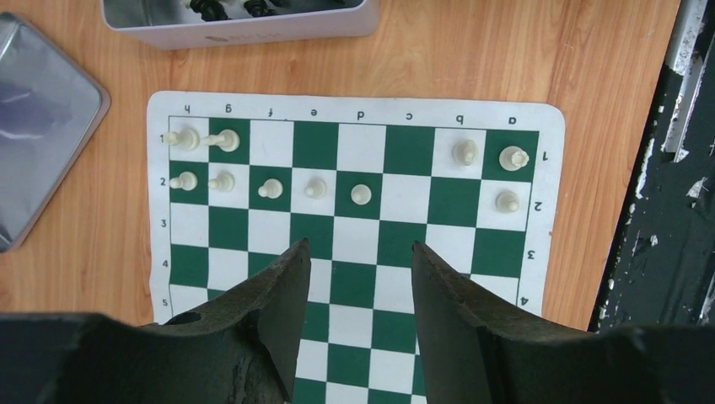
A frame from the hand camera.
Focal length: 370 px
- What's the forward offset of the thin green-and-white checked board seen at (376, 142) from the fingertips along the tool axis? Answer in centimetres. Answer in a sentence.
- Measured along the approach axis, the fingertips are short of the thin green-and-white checked board seen at (376, 142) by 13.5cm.
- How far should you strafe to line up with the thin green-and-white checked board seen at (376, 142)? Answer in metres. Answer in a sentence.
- Lining my fingers up with the thin green-and-white checked board seen at (376, 142) takes a sideways move of 0.011m to the right.
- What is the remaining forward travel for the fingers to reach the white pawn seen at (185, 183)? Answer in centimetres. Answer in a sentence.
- The remaining forward travel before the fingers are even with the white pawn seen at (185, 183) is 12.8cm.
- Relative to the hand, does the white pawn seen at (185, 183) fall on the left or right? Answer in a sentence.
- Relative to the end effector, the white pawn seen at (185, 183) falls on the left.
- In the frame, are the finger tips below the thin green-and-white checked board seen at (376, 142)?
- Yes.
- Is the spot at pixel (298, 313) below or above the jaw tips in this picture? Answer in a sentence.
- In the picture, the spot at pixel (298, 313) is below the jaw tips.
